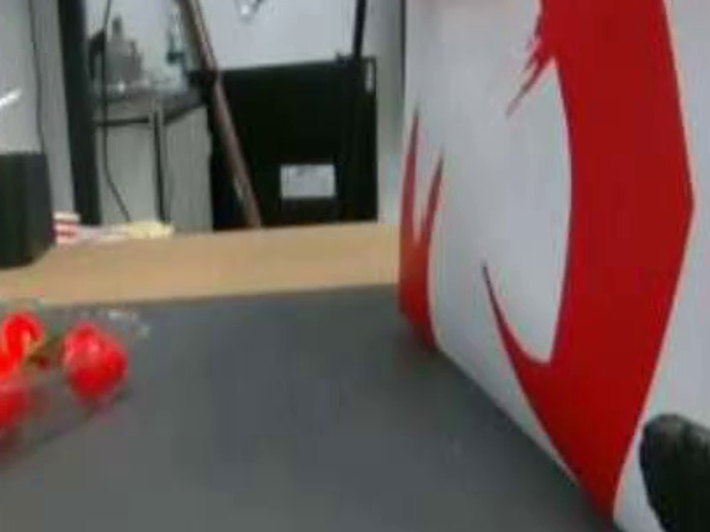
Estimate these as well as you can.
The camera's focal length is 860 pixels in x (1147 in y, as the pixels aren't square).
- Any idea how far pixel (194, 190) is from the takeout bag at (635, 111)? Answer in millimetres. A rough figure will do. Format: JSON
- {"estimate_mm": 2416}
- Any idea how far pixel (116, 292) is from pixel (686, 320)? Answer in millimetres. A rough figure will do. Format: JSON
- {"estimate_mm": 473}
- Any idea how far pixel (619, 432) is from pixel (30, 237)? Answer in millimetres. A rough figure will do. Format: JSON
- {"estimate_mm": 621}
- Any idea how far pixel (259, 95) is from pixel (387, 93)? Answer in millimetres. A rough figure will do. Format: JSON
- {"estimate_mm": 409}
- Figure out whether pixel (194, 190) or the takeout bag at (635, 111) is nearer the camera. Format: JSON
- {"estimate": "takeout bag at (635, 111)"}
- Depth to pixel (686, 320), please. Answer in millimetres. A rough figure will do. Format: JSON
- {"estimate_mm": 251}
